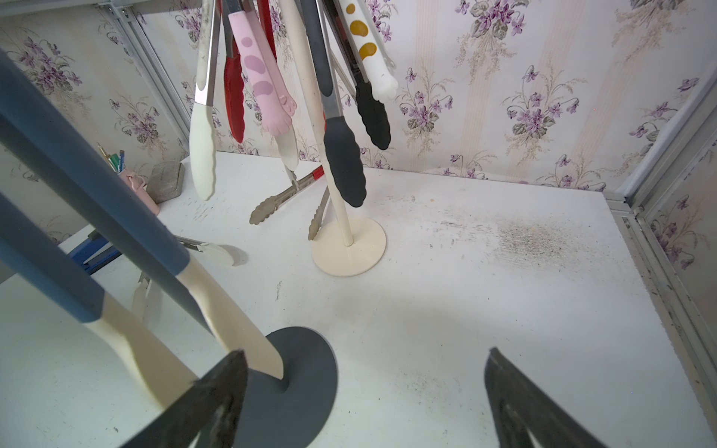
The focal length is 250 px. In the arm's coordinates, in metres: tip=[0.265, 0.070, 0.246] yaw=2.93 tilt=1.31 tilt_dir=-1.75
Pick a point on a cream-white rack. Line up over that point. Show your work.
Cream-white rack: at (363, 258)
Where the gripper would land: below the image
Error right in the image: about -0.025 m
Error up in the image: about 0.251 m
Image right, in the arm's axes = (cos(yaw), sin(yaw)) = (cos(2.93), sin(2.93)) = (-0.978, 0.210)
Image up, in the arm's axes = (-sin(yaw), cos(yaw)) = (-0.210, -0.978)
Move = error right * image right + error up * image up = -0.025 * (-0.978, 0.210) + 0.251 * (-0.210, -0.978) = (-0.028, -0.251) m
Goal = tip + move = (0.265, 0.070) + (-0.028, -0.251) = (0.237, -0.181) m
Length of the move = sqrt((-0.028)^2 + (-0.251)^2) = 0.253 m
Lined up before the move (within 0.02 m)? 0.253 >= 0.02, so no
